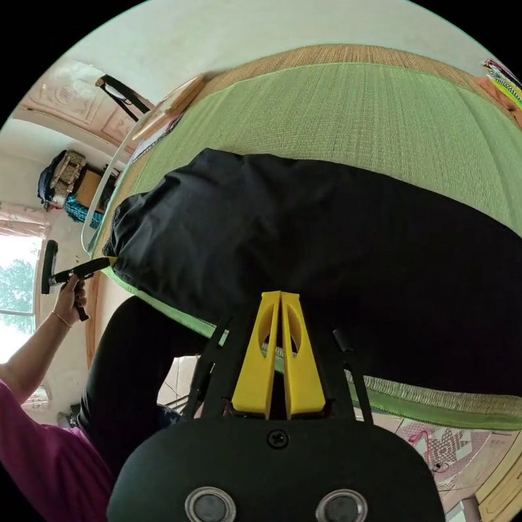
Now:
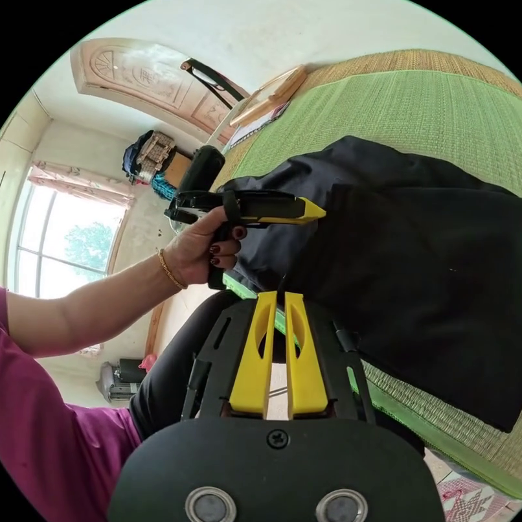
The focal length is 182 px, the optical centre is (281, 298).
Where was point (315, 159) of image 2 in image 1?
[182, 173]
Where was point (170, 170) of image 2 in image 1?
[81, 190]
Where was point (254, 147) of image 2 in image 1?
[149, 161]
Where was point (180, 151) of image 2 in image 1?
[91, 169]
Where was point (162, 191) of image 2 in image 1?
[75, 213]
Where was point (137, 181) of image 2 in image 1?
[51, 207]
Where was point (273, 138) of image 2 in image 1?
[164, 152]
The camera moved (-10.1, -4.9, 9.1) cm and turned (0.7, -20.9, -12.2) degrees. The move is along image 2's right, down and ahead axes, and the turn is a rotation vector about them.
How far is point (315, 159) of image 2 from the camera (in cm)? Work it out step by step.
Same point in image 1: (182, 173)
Lens distortion: too large to triangulate
Depth ≈ 30.0 cm
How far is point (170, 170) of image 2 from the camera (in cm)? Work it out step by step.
Same point in image 1: (81, 190)
Lens distortion: too large to triangulate
Depth ≈ 189.7 cm
